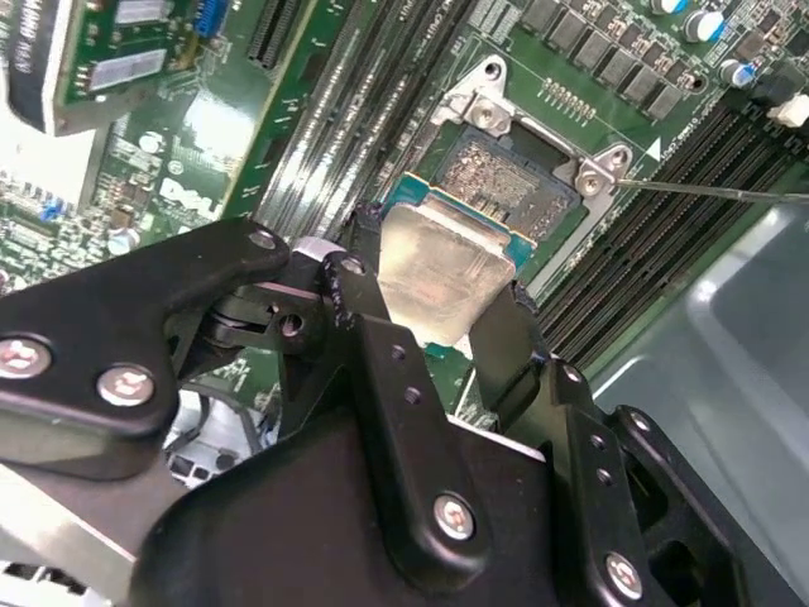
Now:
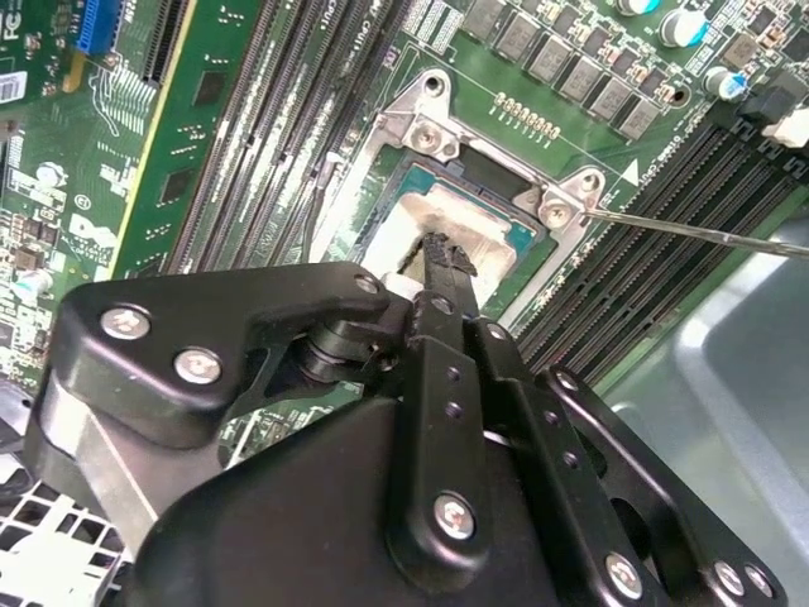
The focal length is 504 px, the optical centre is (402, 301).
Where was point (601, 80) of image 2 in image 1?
[633, 69]
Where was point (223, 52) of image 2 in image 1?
[325, 37]
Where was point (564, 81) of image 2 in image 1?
[603, 69]
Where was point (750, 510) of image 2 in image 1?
[752, 429]
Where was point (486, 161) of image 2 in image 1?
[532, 137]
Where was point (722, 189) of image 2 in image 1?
[731, 164]
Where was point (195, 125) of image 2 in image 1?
[293, 99]
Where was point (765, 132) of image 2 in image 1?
[769, 113]
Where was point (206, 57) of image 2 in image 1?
[313, 41]
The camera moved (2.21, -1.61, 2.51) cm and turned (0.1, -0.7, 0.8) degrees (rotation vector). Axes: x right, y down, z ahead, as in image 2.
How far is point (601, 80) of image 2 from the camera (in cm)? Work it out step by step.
Same point in image 1: (633, 69)
Lens distortion: small
Without the rotation = (633, 69) rotated by (-0.1, 0.7, -0.8) degrees = (637, 65)
Shift in x = 637 - 601 = 36 px
Pixels from centre = 637 - 402 = 235 px
Depth = (focal length × move right - pixels from centre × move ahead) / shift = (504 × 2.21 - 235 × 2.51) / 36 = (1113.84 - 589.85) / 36 = 523.99 / 36 = 14.6 cm
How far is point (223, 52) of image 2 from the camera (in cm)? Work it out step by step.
Same point in image 1: (325, 37)
Lens distortion: small
Without the rotation = (325, 37) rotated by (-0.1, 0.7, -0.8) degrees = (328, 40)
Shift in x = 328 - 223 = 105 px
Pixels from centre = 328 - 402 = -74 px
Depth = (focal length × move right - pixels from centre × move ahead) / shift = (504 × 2.21 - (-74) × 2.51) / 105 = (1113.84 - (-185.74)) / 105 = 1299.58 / 105 = 12.4 cm
